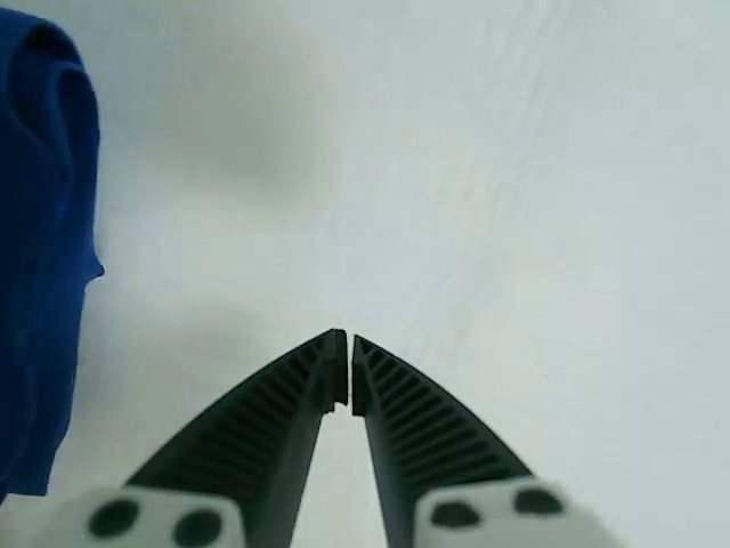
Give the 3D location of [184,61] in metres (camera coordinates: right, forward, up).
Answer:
(-0.055, 0.149, 0.062)

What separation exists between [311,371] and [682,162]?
0.134 meters

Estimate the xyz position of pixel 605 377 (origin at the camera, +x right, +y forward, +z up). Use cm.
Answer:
(8.4, 18.8, -3.8)

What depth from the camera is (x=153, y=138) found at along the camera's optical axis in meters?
0.156

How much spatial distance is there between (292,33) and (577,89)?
86 millimetres

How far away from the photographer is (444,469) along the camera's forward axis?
0.284ft

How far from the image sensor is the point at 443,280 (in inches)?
6.85

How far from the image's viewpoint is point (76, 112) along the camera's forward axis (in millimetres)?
143

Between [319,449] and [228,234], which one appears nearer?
[228,234]

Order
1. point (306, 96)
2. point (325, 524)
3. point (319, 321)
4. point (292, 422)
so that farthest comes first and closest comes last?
point (325, 524), point (319, 321), point (306, 96), point (292, 422)

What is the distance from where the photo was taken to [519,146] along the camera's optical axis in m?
0.160

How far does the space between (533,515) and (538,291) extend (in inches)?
4.40

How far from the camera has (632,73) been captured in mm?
154

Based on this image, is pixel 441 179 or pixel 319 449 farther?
pixel 319 449

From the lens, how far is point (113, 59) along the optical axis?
14.9cm

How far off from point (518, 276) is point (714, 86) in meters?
0.081

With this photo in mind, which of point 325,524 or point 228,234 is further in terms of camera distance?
point 325,524

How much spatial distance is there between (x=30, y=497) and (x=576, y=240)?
8.79 inches

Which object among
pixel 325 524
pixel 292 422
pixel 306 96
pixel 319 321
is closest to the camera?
pixel 292 422

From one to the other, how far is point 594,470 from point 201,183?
7.08 inches

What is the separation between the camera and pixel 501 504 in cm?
7.5

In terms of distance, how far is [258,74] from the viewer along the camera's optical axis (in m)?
0.151

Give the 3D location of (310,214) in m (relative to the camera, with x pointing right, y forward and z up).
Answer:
(-0.021, 0.165, 0.019)
